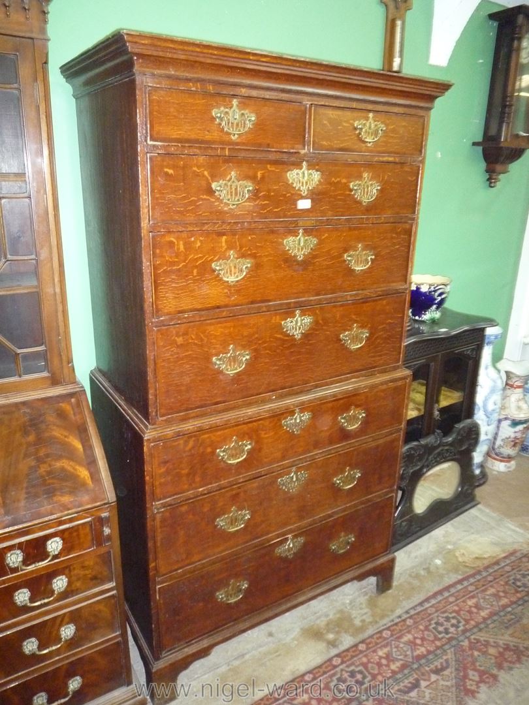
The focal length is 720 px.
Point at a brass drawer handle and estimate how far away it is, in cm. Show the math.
Location: (19, 555)
Edges: (6, 564), (62, 546)
Apparent size = √((62 - 6)² + (564 - 546)²) = 59 px
Physical size ≈ 12.0 cm
Distance = focal length · physical size / apparent size = 720 · 12.0 / 59 = 146.4 cm
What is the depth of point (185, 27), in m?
1.832
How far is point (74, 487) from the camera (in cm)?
151.6
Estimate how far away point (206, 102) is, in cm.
142.8
